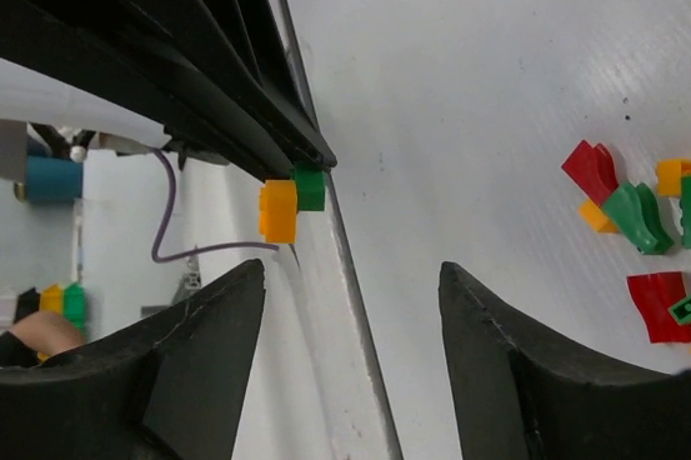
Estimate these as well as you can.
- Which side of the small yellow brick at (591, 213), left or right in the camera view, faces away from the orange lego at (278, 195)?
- right
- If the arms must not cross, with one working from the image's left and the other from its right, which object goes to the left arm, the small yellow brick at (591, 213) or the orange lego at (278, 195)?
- the orange lego
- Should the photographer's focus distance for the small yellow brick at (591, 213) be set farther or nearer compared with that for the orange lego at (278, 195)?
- farther
